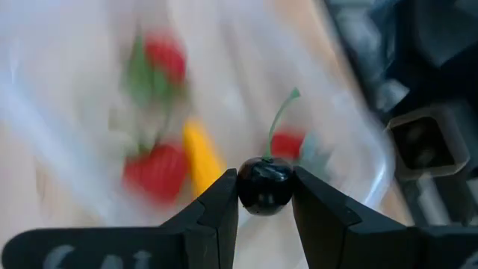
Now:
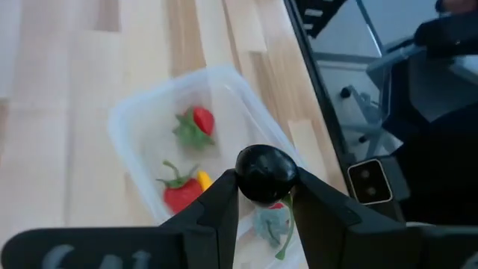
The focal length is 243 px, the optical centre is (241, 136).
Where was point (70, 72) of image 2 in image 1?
out of view
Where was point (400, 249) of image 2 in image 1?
on the gripper
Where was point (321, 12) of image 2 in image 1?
out of view
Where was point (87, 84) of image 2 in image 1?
out of view
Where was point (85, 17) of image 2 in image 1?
out of view
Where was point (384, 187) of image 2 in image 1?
[447, 149]
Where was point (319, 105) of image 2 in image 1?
[334, 43]
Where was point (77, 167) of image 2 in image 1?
out of view
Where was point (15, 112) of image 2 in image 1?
out of view
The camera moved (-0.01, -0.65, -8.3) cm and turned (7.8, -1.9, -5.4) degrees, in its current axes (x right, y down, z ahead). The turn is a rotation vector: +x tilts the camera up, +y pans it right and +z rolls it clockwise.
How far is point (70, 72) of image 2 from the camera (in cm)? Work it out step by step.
Match in image 1: out of view, so can't triangulate
Depth by eye: about 23.3 cm
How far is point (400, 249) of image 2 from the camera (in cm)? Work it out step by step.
Match in image 1: it moves with the camera, so can't triangulate
Depth by eye: about 4.1 cm
